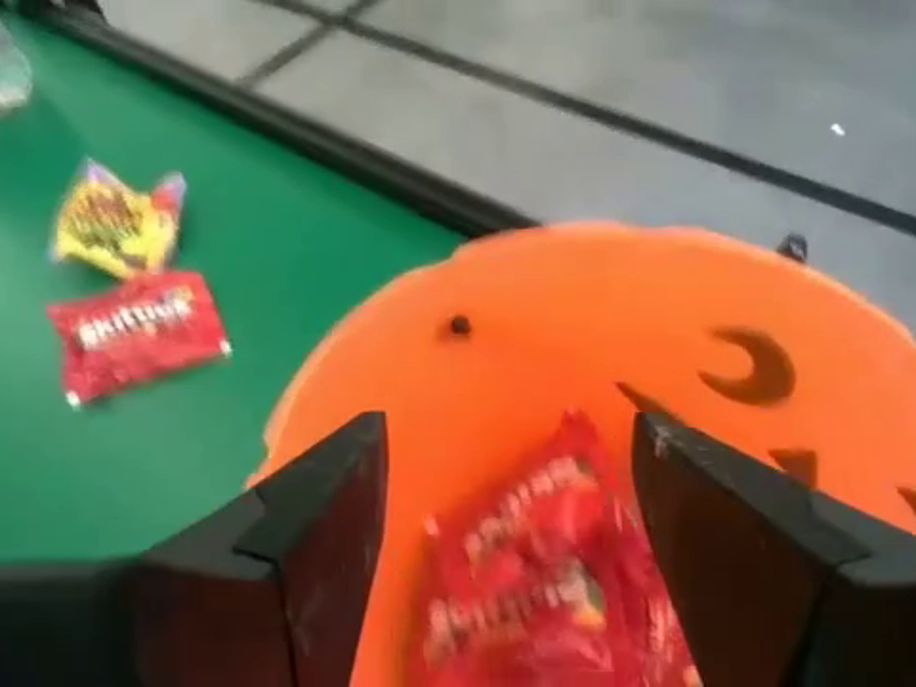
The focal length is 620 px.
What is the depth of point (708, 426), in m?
0.219
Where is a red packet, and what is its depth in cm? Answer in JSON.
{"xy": [138, 333], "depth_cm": 32.9}
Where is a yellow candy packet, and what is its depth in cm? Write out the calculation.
Pixel: (117, 222)
Edges: (59, 212), (178, 230)
Apparent size = √((178 − 59)² + (230 − 212)²) = 120 px
Real size ≈ 6.8 cm
Distance = focal length × real size ÷ apparent size = 620 × 6.8 ÷ 120 = 35.1 cm
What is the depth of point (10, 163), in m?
0.433
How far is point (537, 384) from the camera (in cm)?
22.9
